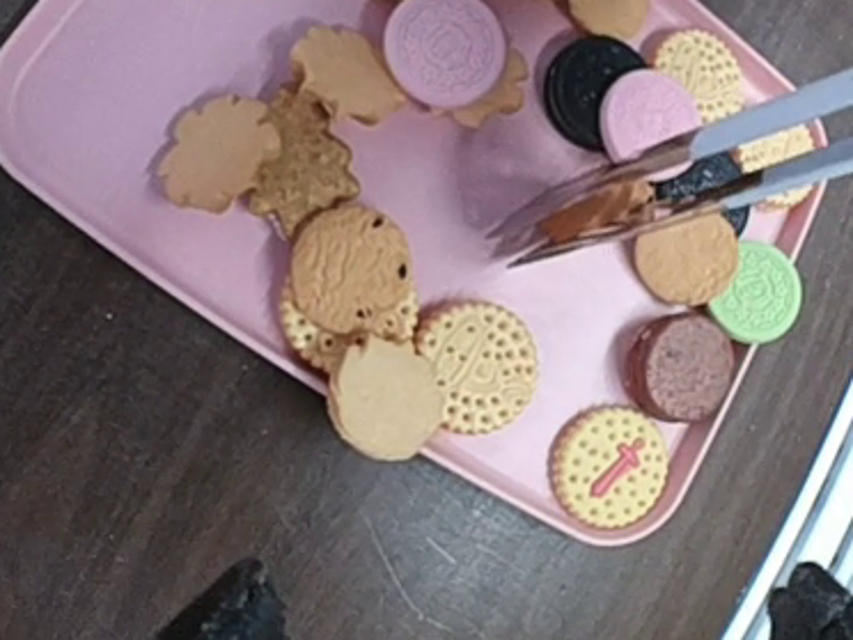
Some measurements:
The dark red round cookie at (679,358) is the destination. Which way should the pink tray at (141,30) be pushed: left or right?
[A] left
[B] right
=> B
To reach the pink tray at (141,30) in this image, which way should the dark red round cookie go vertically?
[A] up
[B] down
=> A
